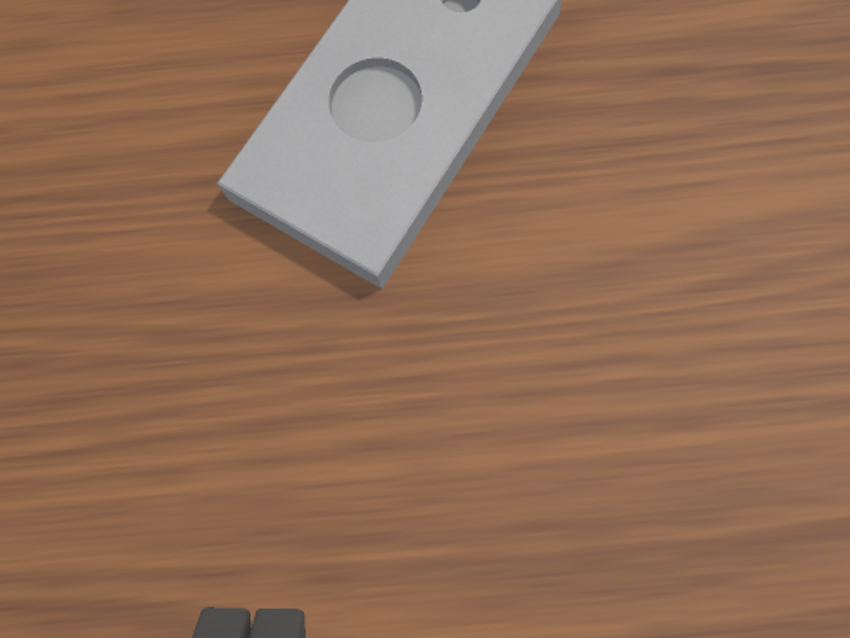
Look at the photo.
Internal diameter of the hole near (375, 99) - 2.0 centimetres
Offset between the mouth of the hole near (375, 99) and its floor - 0.3 centimetres
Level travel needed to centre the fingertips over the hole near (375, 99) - 10.2 centimetres
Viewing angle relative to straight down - 15 degrees
